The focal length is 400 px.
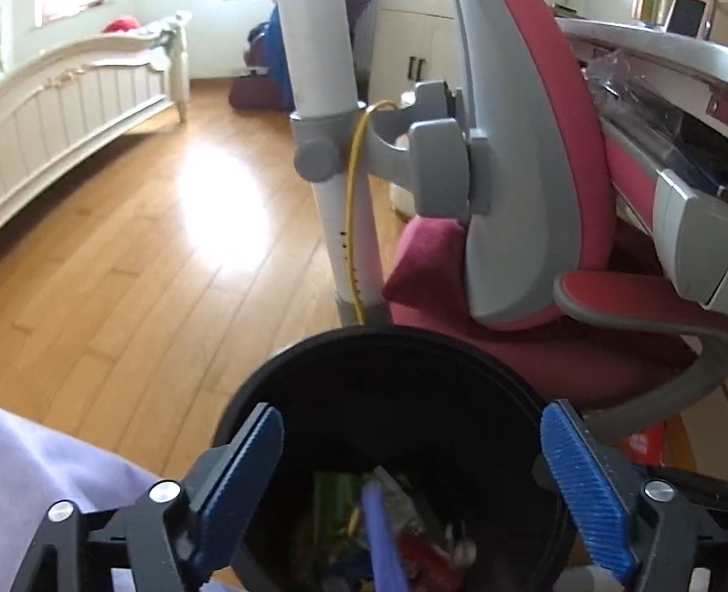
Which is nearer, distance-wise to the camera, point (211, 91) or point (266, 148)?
point (266, 148)

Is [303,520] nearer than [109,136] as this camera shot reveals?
Yes

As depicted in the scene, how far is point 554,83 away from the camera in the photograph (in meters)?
0.210

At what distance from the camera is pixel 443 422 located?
40.2 cm

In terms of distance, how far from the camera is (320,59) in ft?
1.240

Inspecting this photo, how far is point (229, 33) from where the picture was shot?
2526 millimetres

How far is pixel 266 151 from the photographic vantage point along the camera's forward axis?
1.778 meters

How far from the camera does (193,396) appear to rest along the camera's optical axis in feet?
2.569

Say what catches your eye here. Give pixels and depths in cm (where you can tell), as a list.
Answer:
- lilac-clad leg [15, 492]
- red wrapper [436, 564]: 36.0 cm
- wooden plank floor [100, 266]: 108.4 cm
- yellow cable [350, 190]
- flat purple-blue strip [384, 557]
- green wrapper [332, 498]: 43.3 cm

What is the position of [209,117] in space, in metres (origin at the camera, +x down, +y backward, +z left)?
(-1.118, -2.216, 0.993)

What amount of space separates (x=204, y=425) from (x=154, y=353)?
247mm

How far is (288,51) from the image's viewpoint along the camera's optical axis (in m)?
0.385

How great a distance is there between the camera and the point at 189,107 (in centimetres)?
238.4

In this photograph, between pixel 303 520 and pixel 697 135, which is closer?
pixel 697 135

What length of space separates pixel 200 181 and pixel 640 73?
1.622 metres

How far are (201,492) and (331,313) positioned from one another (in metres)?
0.922

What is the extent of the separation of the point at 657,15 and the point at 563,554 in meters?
1.091

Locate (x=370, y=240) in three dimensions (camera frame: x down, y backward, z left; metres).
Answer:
(-0.073, -0.533, -0.008)
